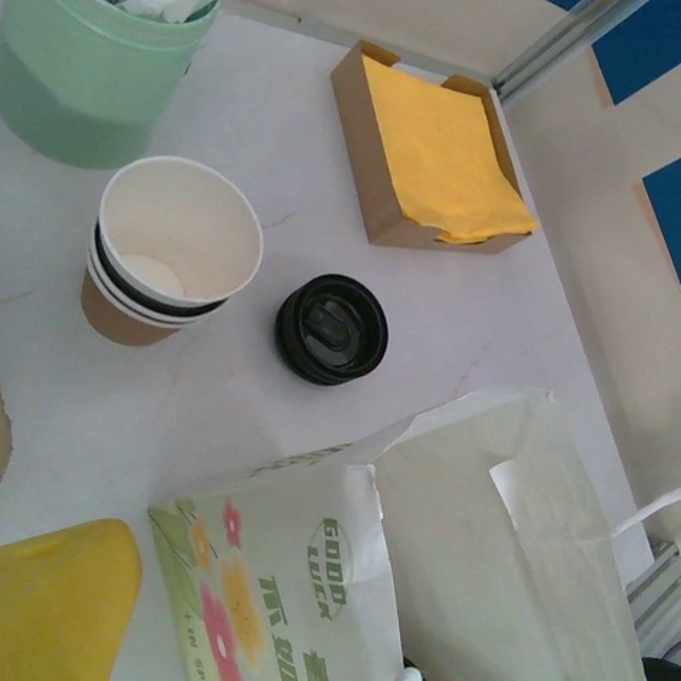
The lateral offset of the black lid seen at (331, 322) from the gripper fingertips is 6.8 cm to the left.
The along-axis distance from the fingertips to the black lid seen at (331, 322) works out to 36.3 cm.
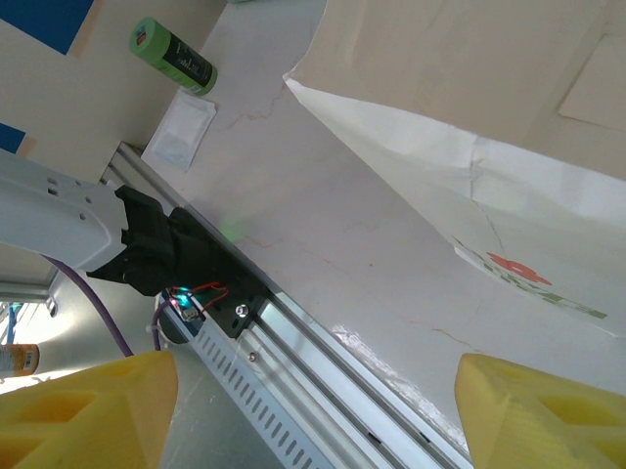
The lateral offset of the white paper bag seen at (437, 136) from the gripper fingertips is 2.5 cm to the right.
The along-axis distance from the fingertips to the white paper bag seen at (437, 136) works out to 1.2 cm.
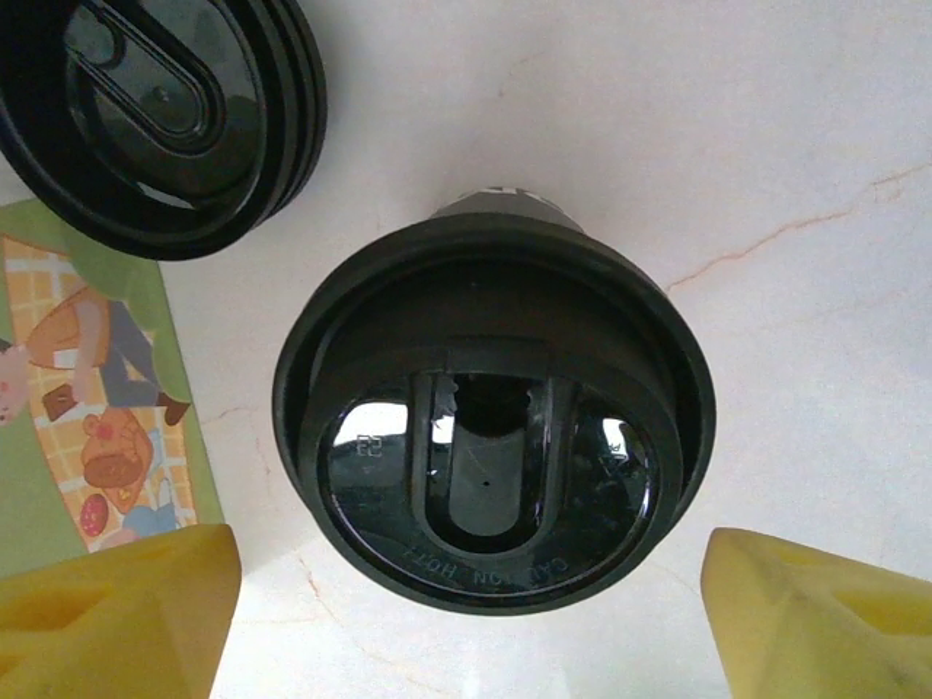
The lateral offset of the black lid seen at (492, 399) from the gripper fingertips is 0.3 cm to the right.
The along-axis distance from the fingertips to the black lid seen at (492, 399) works out to 1.1 cm.
